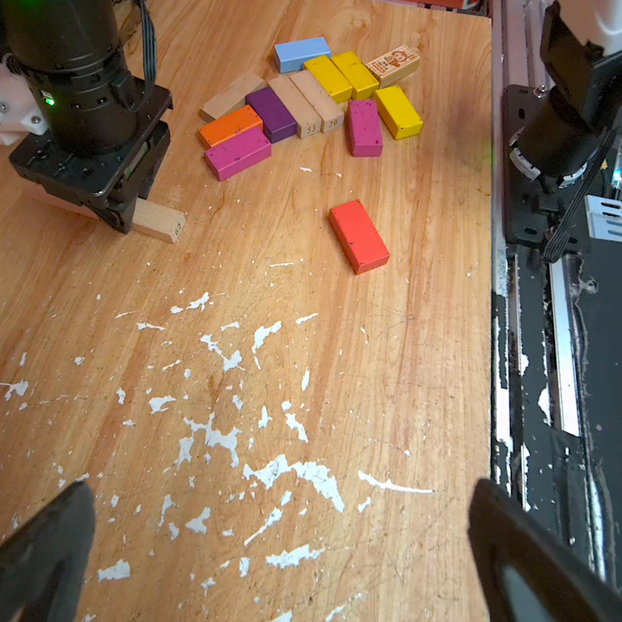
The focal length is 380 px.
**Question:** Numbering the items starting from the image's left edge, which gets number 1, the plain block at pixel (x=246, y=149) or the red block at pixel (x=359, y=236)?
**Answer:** the plain block

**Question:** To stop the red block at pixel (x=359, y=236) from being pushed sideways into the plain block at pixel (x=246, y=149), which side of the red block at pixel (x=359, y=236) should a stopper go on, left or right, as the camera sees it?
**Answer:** left

